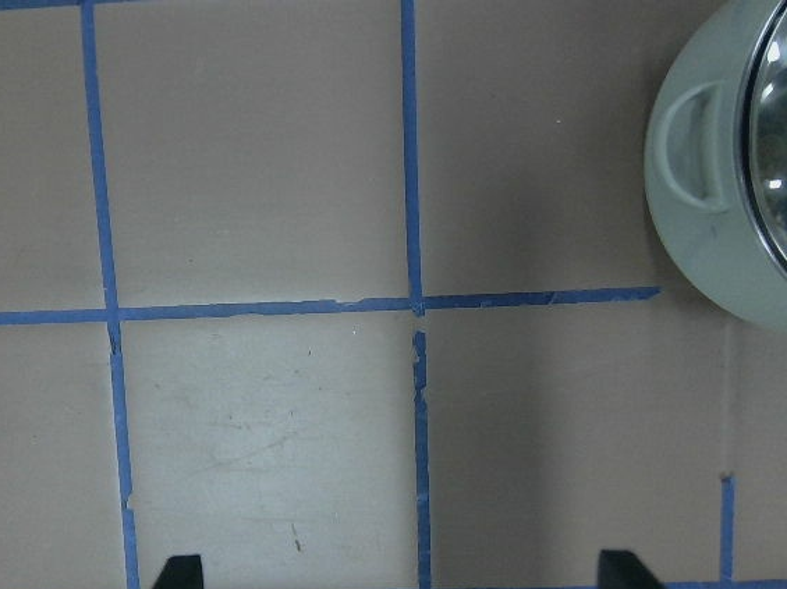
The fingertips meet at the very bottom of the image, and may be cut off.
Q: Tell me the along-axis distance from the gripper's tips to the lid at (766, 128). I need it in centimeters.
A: 22 centimeters
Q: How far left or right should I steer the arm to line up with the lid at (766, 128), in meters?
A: right by 0.23 meters
